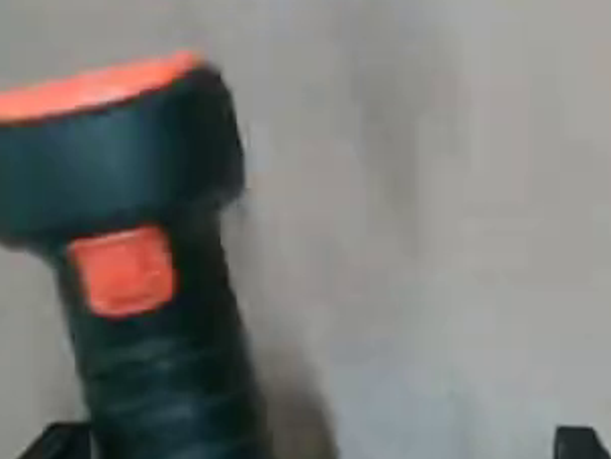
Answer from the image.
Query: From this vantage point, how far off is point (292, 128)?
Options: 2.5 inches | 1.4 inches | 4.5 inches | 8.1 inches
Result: 8.1 inches
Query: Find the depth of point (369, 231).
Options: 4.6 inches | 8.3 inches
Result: 8.3 inches
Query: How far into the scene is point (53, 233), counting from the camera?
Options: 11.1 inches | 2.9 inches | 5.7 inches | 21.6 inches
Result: 5.7 inches
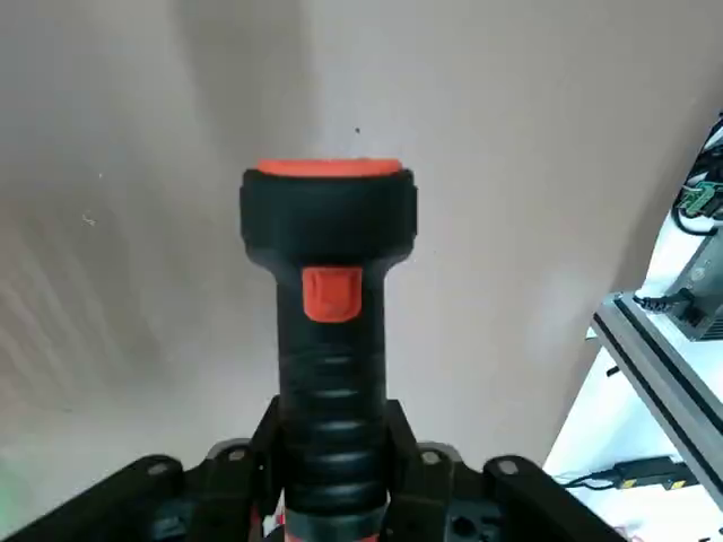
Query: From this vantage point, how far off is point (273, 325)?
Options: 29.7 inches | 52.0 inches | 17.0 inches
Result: 17.0 inches
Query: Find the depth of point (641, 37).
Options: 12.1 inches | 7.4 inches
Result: 12.1 inches
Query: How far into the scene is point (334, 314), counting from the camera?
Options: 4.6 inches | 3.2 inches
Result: 4.6 inches
